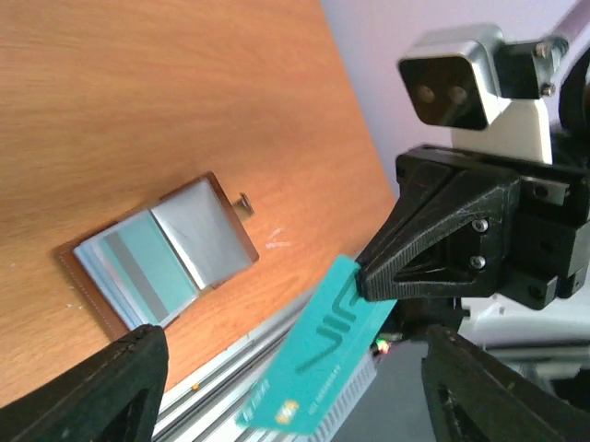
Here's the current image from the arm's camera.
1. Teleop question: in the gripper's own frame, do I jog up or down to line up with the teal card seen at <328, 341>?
down
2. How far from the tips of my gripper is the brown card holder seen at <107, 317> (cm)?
23.9 cm
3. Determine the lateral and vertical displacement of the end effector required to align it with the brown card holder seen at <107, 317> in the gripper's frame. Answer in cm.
left by 14.7 cm, then down by 12.0 cm
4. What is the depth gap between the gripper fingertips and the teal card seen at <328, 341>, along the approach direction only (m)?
0.054 m
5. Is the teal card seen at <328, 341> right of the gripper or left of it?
right
